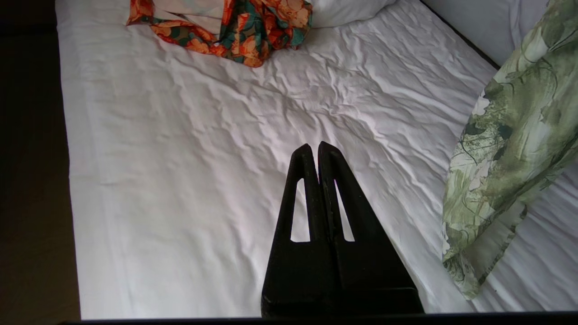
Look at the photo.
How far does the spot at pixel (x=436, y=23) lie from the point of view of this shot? 984 mm.
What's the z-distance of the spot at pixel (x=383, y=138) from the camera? 660 mm.
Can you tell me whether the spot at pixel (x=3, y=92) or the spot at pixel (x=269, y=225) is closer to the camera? The spot at pixel (x=269, y=225).
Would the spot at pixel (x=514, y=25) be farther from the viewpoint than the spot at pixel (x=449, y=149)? Yes.
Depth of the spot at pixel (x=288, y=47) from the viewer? 785 mm.
